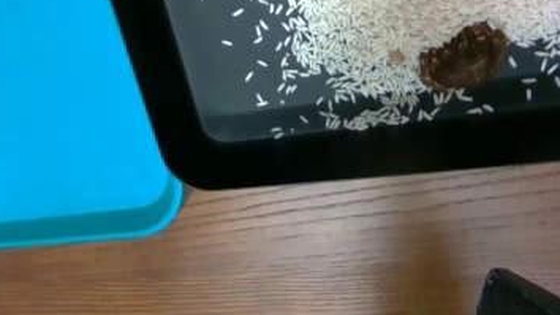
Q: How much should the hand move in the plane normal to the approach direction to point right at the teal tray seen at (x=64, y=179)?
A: In the gripper's own frame, pointing the fingers straight at the teal tray seen at (x=64, y=179) calls for a shift of 0.121 m to the left and 0.130 m down.
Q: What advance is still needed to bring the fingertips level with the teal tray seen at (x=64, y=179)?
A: The axial distance from the jaws to the teal tray seen at (x=64, y=179) is 0.243 m.
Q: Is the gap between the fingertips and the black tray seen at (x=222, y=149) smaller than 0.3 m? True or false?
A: True.
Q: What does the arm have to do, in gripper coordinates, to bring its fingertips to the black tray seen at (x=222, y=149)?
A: In gripper coordinates, the offset from the fingertips to the black tray seen at (x=222, y=149) is 0.006 m to the left, 0.086 m down and 0.209 m forward.
